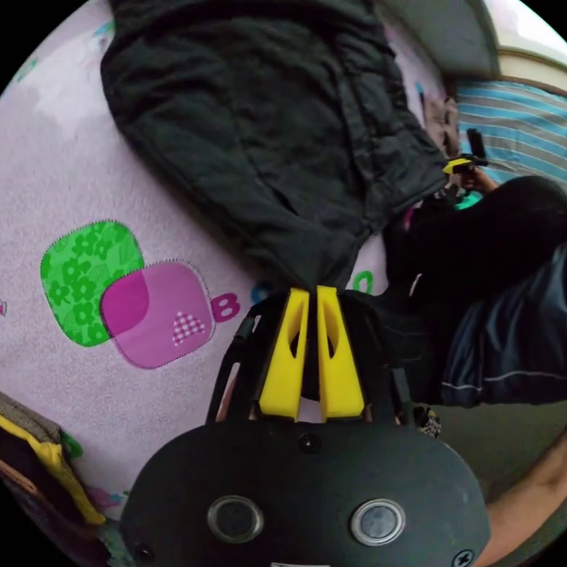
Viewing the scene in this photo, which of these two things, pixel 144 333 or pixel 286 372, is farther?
pixel 144 333

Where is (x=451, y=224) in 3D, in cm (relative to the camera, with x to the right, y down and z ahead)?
(29.0, -10.8, 26.7)

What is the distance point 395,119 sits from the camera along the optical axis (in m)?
0.24

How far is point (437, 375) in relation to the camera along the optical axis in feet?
0.81

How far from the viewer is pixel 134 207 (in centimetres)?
14.2

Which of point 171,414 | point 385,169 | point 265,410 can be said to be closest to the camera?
point 265,410

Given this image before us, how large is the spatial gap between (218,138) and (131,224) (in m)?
0.11

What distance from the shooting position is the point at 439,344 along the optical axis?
0.841ft

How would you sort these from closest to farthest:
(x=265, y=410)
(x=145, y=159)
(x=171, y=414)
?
(x=265, y=410), (x=145, y=159), (x=171, y=414)

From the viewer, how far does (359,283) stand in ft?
1.18

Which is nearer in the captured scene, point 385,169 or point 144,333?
point 144,333

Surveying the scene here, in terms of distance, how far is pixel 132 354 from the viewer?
0.17 metres

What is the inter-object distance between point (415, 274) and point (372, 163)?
241mm

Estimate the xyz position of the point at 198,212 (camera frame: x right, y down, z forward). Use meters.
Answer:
(-0.081, -0.066, 0.176)

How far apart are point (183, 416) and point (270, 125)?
353mm

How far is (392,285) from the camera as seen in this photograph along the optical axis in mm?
421

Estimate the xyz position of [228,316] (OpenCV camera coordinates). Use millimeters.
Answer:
(-62, 37, 221)

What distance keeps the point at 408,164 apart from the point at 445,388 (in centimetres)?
39.2

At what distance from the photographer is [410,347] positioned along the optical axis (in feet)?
0.73

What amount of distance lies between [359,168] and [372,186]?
0.04 m

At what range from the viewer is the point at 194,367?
0.687 ft

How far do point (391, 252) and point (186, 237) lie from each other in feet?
1.22

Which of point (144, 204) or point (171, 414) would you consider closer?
point (144, 204)
